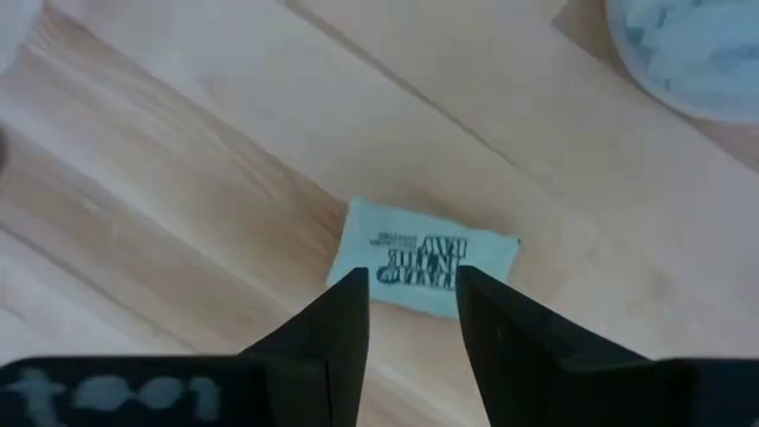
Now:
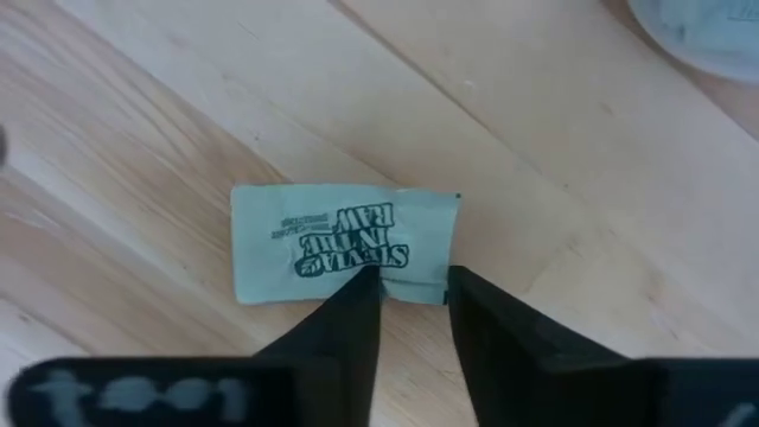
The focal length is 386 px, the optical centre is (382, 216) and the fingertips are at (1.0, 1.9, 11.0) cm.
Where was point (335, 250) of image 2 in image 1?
[412, 267]
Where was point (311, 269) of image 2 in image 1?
[388, 277]
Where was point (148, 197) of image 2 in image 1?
[243, 230]
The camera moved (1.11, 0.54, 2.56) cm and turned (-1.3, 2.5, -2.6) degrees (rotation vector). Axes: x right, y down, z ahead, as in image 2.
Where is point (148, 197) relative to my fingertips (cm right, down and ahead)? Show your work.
Same point in image 1: (243, 230)
Lens distortion: small
With the camera's turn undone = (243, 230) rotated by (1.3, -2.5, 2.6) degrees = (223, 215)
Parallax in x = 223 - 148 = 75 px
Pixels from centre = 223 - 382 = -159 px
Depth = (focal length · move right - pixels from centre · move ahead) / parallax = (386 · 1.11 - (-159) · 2.56) / 75 = (428.46 - (-407.04)) / 75 = 835.5 / 75 = 11.1 cm
Right of the camera = (x - centre x) · depth / focal length = (148 - 382) · 11.1 / 386 = -6.7 cm
Down from the camera = (y - centre y) · depth / focal length = (197 - 216) · 11.1 / 386 = -0.5 cm
From the fingertips = (right, down, depth) - fingertips = (-6.7, -0.5, 11.1) - (1.0, 1.9, 11.0) = (-7.7, -2.4, 0.1) cm
Between the fingers? no
